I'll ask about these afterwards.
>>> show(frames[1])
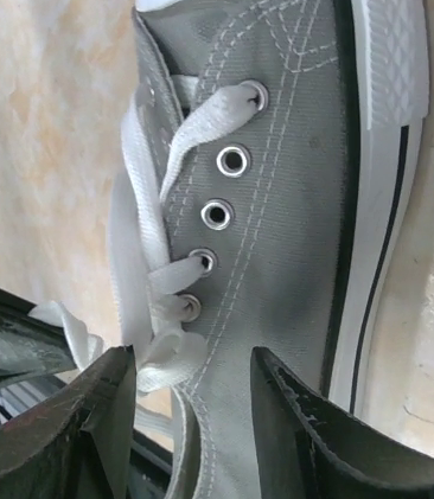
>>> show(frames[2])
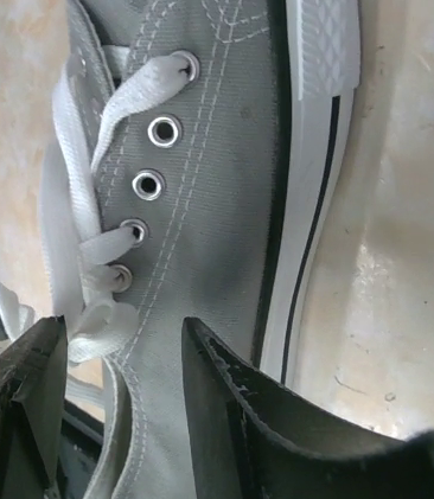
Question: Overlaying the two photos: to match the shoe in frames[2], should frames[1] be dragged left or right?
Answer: left

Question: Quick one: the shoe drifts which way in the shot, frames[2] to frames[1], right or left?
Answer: right

